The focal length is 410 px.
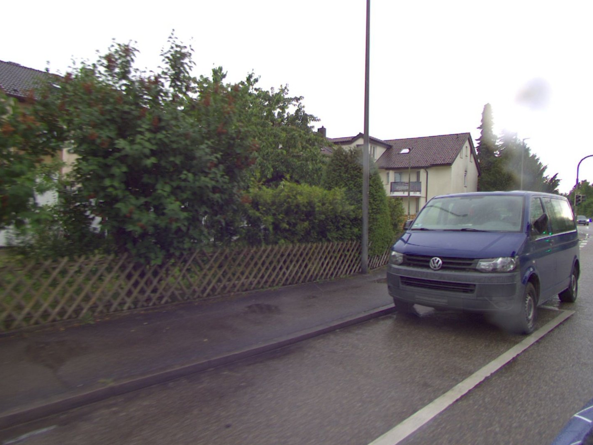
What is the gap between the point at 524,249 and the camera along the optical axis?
5.61 metres

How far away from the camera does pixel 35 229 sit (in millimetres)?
4648

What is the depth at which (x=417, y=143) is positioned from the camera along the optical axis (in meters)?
45.9

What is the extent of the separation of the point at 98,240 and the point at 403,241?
4664 mm

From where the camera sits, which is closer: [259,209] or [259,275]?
[259,275]

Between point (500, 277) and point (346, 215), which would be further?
point (346, 215)

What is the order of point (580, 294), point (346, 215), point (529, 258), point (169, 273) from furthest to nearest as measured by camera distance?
point (346, 215)
point (580, 294)
point (169, 273)
point (529, 258)

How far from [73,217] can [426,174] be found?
39.1 metres

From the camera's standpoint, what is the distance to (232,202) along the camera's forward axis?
732 centimetres

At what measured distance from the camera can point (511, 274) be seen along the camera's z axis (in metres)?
5.39

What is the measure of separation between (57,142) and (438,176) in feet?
131

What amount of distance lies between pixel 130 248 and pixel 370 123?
627 cm

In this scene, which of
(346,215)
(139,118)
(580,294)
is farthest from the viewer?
(346,215)

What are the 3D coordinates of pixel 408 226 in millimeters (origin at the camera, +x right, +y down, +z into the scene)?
(1883, 62, 7225)

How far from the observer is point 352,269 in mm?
10263

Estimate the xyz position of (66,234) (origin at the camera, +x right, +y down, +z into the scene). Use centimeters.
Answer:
(-333, 18, 567)

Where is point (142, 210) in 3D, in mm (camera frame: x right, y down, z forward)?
(-2212, -157, 5705)

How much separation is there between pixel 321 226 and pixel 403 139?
135 feet

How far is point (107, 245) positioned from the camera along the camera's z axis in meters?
6.08

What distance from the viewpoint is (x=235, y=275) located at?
7.28 m

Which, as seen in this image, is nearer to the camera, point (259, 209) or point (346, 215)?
point (259, 209)

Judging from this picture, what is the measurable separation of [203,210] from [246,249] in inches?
40.3

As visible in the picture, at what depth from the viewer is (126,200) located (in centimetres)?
618
